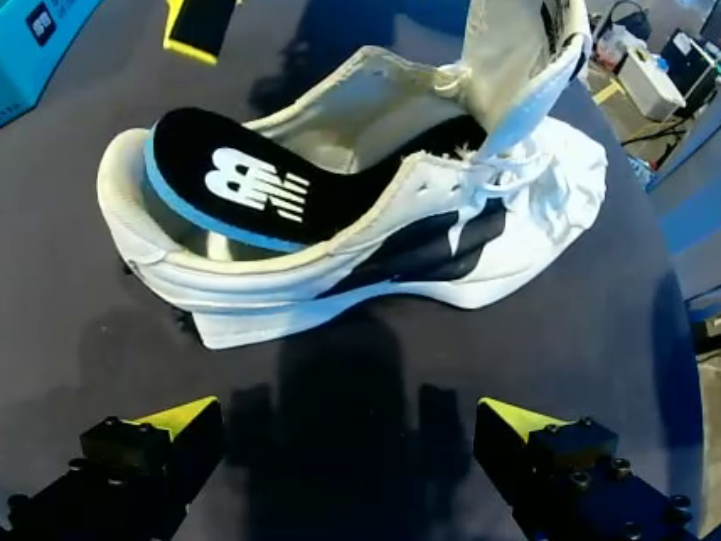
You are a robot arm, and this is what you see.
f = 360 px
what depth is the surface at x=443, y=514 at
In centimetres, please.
approx. 16.6 centimetres
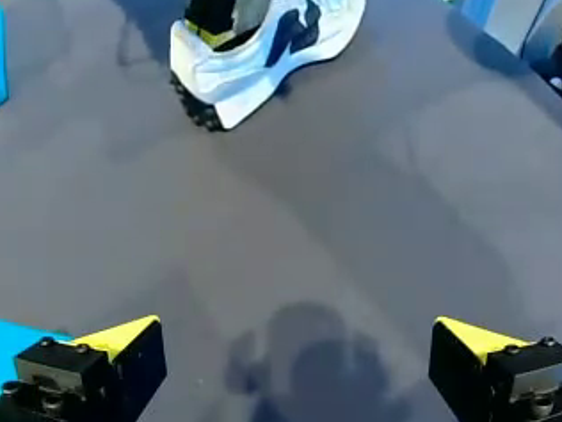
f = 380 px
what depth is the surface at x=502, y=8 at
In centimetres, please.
approx. 63.6 centimetres
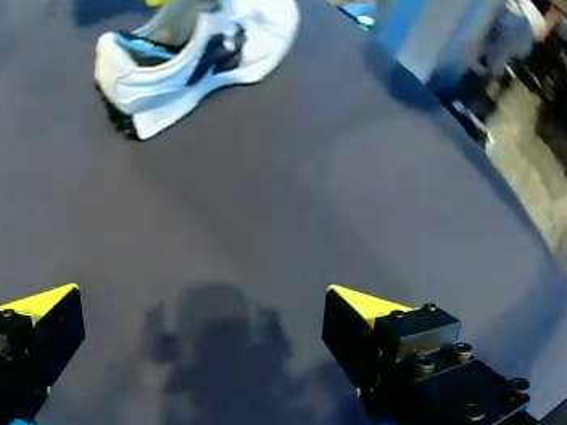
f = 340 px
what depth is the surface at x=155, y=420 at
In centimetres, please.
approx. 26.2 centimetres
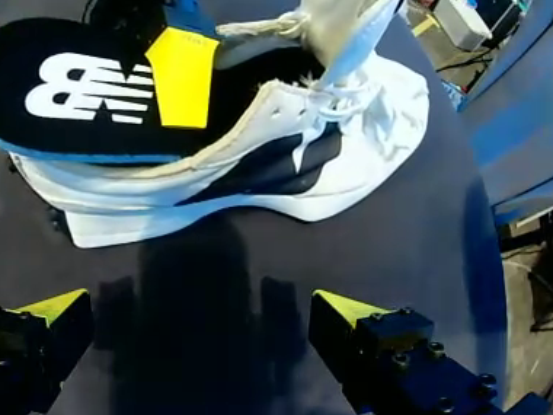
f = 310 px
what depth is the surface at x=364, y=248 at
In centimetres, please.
approx. 22.6 centimetres
